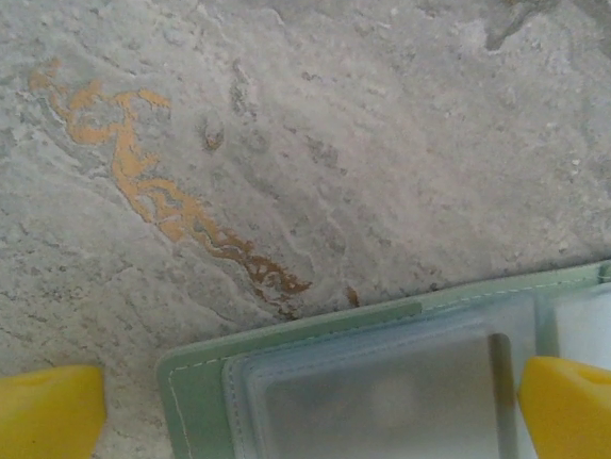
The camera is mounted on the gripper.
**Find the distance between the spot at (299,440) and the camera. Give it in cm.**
It's 9.6 cm away.

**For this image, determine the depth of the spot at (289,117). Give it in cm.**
About 8.8 cm from the camera.

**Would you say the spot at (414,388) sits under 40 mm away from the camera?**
No

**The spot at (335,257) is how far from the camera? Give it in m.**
It's roughly 0.094 m from the lens.

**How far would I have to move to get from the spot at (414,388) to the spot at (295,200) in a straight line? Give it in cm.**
Somewhere around 5.1 cm.

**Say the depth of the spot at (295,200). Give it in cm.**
Close to 9.1 cm.

